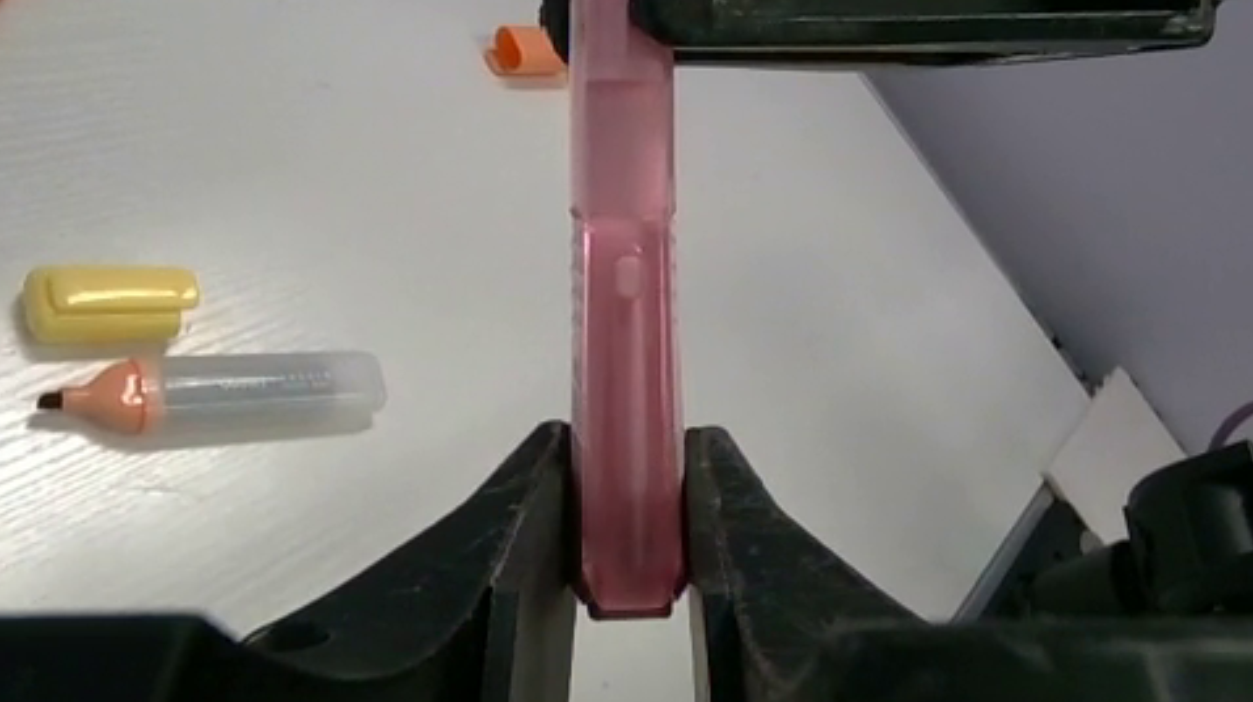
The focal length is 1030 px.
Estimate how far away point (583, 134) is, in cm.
12.4
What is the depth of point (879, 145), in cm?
70.3
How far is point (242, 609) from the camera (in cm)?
29.6
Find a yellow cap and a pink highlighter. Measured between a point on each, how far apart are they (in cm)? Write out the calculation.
Yellow cap: at (74, 302), depth ≈ 29.2 cm
Pink highlighter: at (627, 402), depth ≈ 12.1 cm
Gap across the image ≈ 16.7 cm
Depth gap = 29.2 − 12.1 = 17.1 cm
Total distance = √(gap across the image² + depth gap²) = √(16.7² + 17.1²) = 23.9 cm
